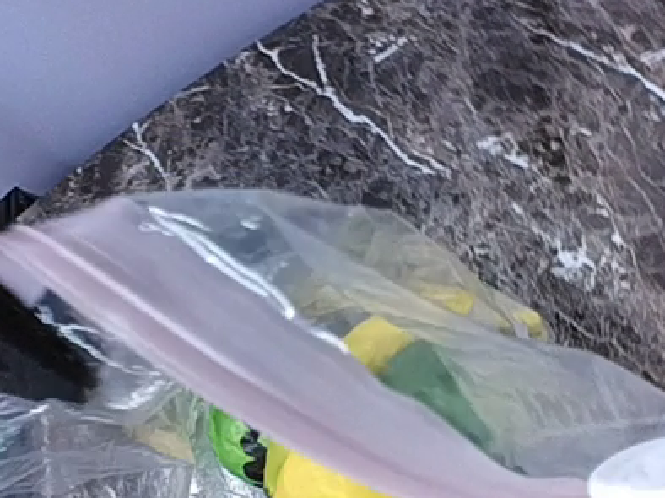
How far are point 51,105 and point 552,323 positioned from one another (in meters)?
0.571

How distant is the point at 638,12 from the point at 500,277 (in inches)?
11.07

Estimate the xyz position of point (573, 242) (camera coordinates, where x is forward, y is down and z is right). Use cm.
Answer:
(35.8, -0.6, 15.8)

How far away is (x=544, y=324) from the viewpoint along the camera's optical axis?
33.8 centimetres

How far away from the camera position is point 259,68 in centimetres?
56.9

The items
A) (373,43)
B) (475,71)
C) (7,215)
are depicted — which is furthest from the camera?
(7,215)

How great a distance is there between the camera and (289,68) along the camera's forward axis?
54.9cm

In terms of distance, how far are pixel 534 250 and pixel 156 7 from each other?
0.458 metres

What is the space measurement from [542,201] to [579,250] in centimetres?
4.6

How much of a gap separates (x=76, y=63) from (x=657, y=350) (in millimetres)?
609

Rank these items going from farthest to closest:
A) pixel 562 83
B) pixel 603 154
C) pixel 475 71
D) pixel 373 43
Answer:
pixel 373 43
pixel 475 71
pixel 562 83
pixel 603 154

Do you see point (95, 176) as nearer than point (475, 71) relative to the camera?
No

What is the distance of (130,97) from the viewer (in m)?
0.635

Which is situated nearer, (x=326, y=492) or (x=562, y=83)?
(x=326, y=492)

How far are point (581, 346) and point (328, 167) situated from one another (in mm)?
244

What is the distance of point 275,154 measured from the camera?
0.498 metres

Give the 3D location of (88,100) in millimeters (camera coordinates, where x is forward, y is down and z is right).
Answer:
(618, -175, -282)

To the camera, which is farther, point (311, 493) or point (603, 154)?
point (603, 154)

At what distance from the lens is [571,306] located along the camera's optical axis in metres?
0.340

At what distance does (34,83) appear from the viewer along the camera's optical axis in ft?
1.878

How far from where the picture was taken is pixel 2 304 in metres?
0.095

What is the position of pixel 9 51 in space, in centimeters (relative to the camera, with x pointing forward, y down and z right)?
(53.1, -21.6, -34.4)

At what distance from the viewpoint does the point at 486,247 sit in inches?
15.02
